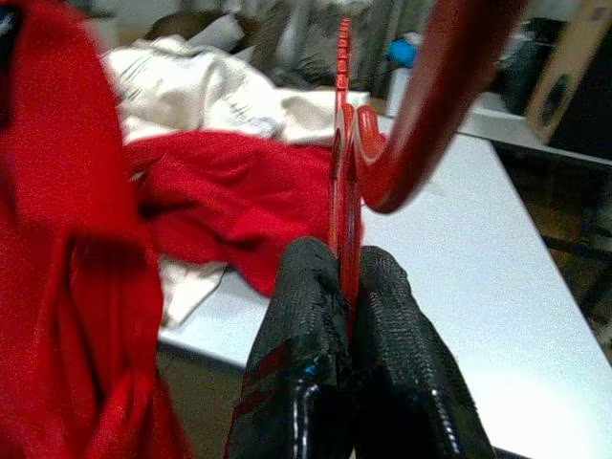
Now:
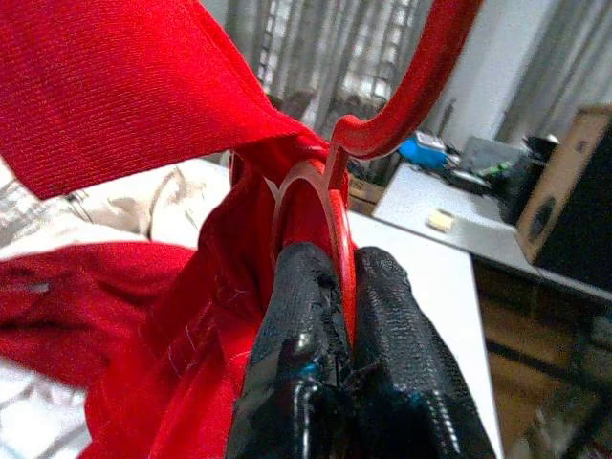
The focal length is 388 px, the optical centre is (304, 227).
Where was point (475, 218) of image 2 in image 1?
[483, 111]
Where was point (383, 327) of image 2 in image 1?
on the gripper
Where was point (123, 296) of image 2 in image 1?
[209, 180]
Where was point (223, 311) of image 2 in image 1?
hidden
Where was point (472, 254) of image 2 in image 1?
[491, 141]
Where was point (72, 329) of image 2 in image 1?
[175, 208]
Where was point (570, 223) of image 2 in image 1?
[585, 97]
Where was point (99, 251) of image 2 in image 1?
[171, 141]
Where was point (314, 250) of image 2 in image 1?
on the gripper
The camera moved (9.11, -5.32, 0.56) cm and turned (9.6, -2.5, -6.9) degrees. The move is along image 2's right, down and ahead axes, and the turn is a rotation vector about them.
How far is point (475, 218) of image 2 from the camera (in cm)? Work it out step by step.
In image 1: (483, 111)
Lens distortion: small
With the camera's turn undone = (483, 111) rotated by (-9.6, 2.5, 6.9) degrees = (507, 200)
Disparity in x = 507 - 475 = 32 px
Pixels from centre = 507 - 304 = 203 px
Depth = (focal length * move right - pixels from centre * move ahead) / disparity = (388 * 9.11 - 203 * 0.56) / 32 = (3534.68 - 113.68) / 32 = 3421 / 32 = 106.9 cm
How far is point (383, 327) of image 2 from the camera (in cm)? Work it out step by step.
In image 1: it moves with the camera, so can't triangulate
Depth by eye ~ 6.5 cm
